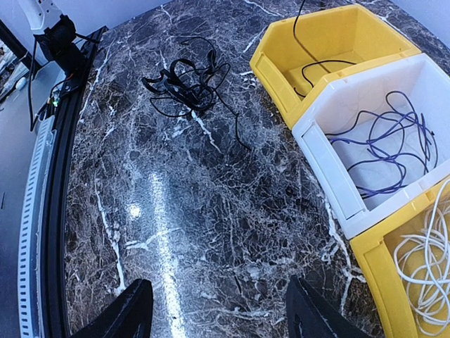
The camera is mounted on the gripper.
Would a gripper starting at the left edge of the image have less or more risk of hitting the white bin @ 415,75 than one at the right edge? less
Sorting the image centre and the white bin @ 415,75 by x ascending, which comes first, the object or the centre? the centre
